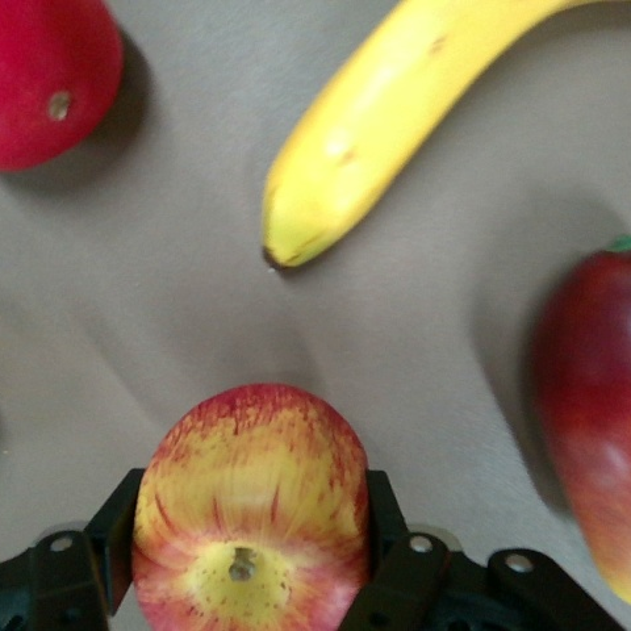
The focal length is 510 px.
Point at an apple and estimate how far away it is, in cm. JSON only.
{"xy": [251, 518], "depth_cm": 11.9}
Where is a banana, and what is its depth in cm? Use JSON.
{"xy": [377, 111], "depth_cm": 14.9}
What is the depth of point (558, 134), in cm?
17.7
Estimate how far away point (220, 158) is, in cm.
19.2
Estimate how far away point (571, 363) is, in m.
0.150
